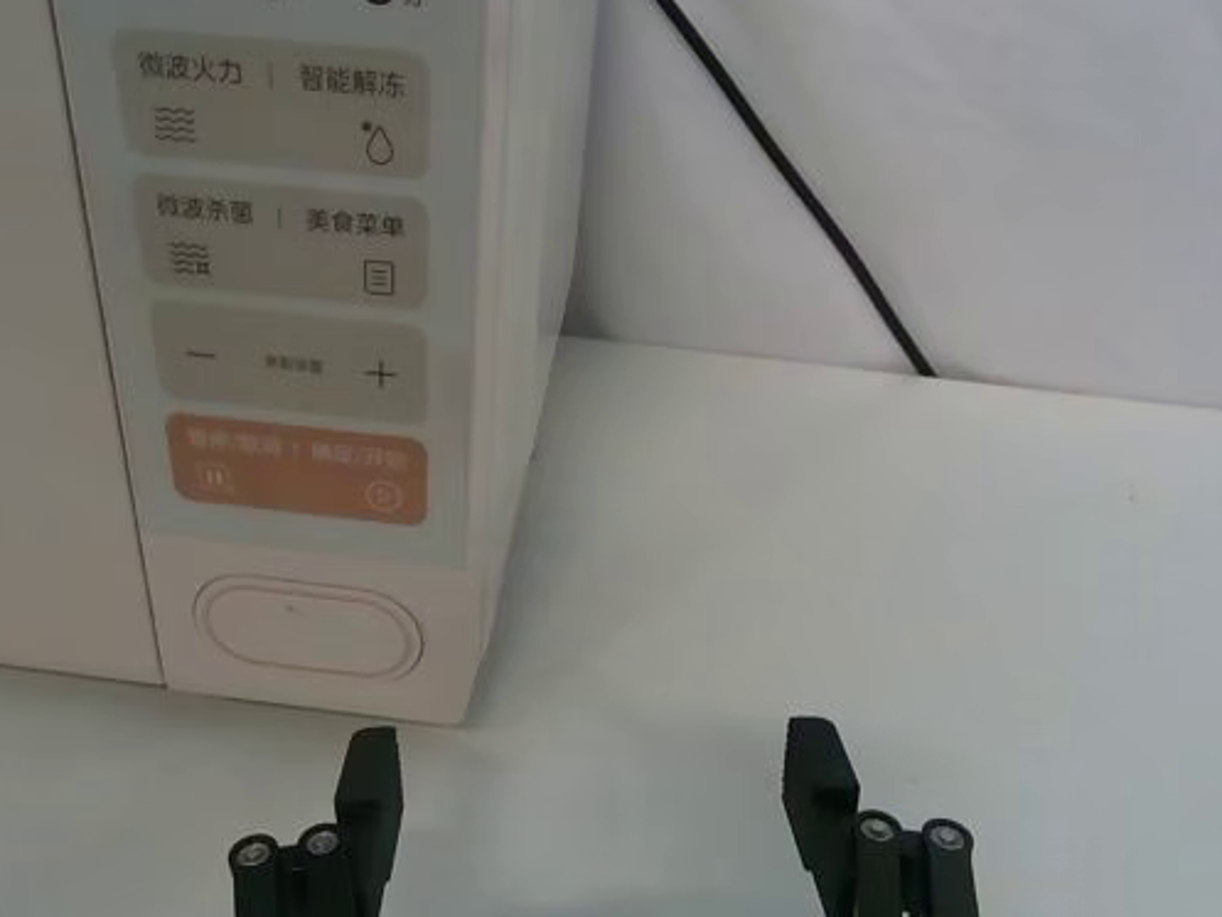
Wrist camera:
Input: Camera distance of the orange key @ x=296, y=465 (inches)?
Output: 8.5 inches.
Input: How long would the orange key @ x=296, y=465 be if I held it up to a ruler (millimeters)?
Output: 58 millimeters.
